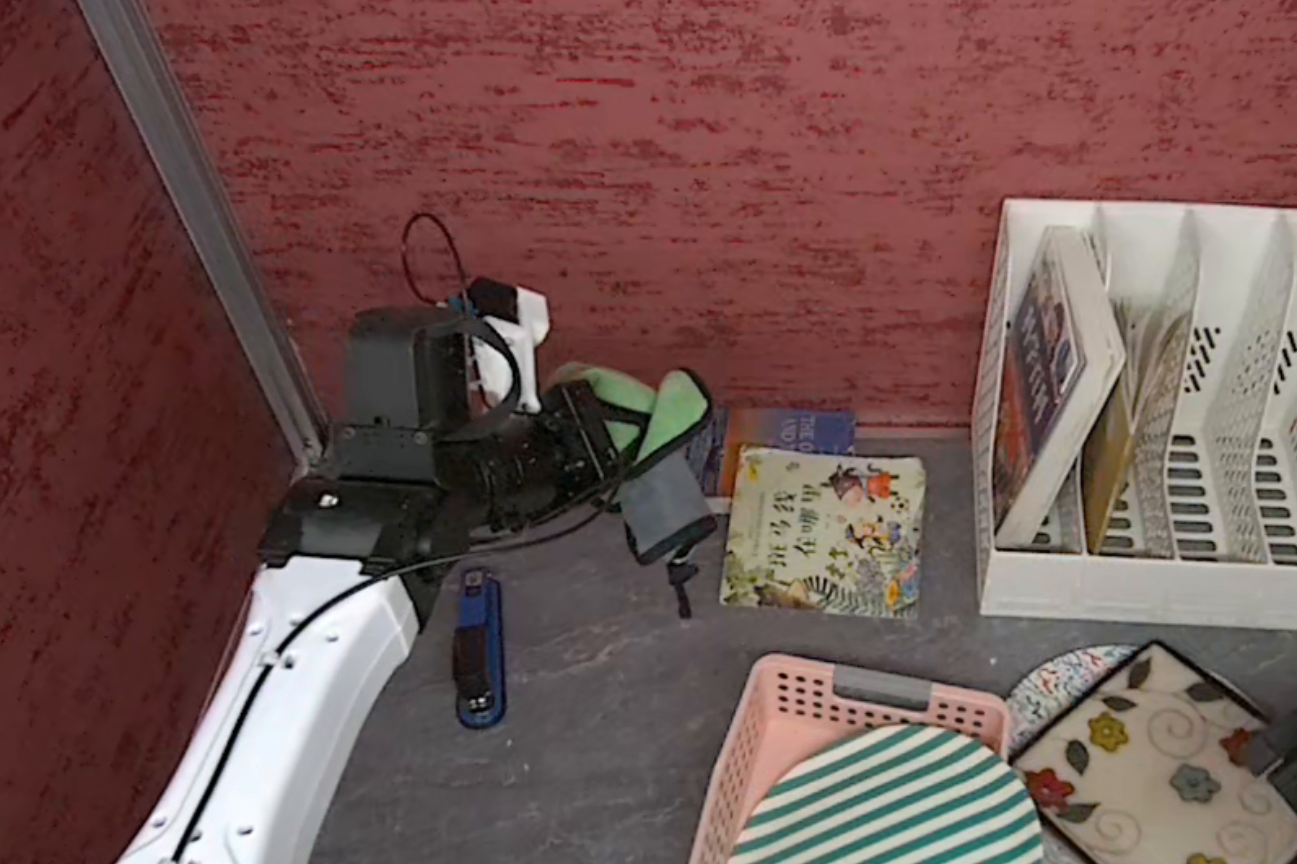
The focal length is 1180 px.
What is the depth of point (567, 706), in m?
1.027
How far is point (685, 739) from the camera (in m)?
1.008
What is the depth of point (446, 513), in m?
0.590
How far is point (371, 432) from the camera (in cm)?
60.0
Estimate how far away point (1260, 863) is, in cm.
91.1
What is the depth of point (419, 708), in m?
1.019
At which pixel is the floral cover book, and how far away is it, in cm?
(812, 531), 112.9 cm
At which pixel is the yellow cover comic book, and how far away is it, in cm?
(1135, 422), 92.0 cm
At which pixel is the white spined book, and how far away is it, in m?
(1066, 358), 0.955 m
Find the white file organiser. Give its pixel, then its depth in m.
(1177, 414), 1.053 m
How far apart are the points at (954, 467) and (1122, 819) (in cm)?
41.6
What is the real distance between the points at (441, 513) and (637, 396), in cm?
22.6
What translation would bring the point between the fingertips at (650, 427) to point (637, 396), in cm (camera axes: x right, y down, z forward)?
-0.8, -2.0, -0.7
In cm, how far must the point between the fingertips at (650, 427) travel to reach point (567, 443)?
10.2
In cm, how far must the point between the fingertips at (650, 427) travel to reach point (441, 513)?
22.8
